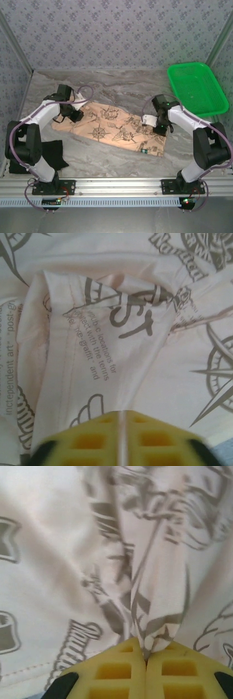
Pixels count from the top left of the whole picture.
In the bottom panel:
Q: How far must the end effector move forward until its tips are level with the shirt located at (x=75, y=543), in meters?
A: 0.035 m in the pointing direction.
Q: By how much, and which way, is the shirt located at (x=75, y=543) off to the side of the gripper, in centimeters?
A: 3.5 cm left, approximately.
